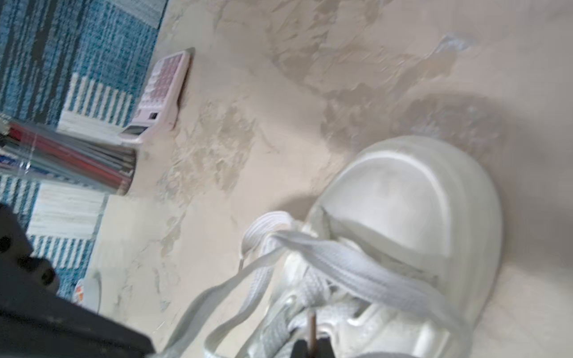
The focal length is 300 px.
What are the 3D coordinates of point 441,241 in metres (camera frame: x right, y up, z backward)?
(0.061, -0.023, -0.113)

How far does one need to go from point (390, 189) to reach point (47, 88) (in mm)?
697

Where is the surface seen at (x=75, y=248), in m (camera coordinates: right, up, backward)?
(-0.469, -0.147, -0.714)

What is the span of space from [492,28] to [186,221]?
0.341m

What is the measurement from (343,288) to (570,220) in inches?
3.95

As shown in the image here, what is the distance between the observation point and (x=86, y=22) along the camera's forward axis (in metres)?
0.607

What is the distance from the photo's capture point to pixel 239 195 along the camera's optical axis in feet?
0.994

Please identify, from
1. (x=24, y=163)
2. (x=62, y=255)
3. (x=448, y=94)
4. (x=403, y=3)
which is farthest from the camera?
(x=62, y=255)

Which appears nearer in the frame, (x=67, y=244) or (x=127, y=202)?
(x=127, y=202)

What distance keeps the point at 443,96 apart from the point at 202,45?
369mm

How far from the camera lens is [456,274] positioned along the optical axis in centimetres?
11.2

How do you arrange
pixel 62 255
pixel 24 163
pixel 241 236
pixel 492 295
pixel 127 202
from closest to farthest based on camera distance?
pixel 492 295 < pixel 241 236 < pixel 24 163 < pixel 127 202 < pixel 62 255

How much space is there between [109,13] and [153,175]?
0.353 m

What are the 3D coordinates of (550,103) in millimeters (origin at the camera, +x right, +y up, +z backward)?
(123, 33, -130)

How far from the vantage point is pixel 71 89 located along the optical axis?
2.043 ft

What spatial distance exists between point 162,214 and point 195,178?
0.090m

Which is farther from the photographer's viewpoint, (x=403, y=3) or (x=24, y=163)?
(x=24, y=163)

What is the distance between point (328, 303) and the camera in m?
0.132

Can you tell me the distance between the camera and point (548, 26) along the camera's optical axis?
137 millimetres

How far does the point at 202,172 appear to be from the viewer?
36.9cm

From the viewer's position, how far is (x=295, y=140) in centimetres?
25.6

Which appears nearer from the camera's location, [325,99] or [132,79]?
[325,99]

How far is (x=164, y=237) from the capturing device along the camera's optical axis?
412mm
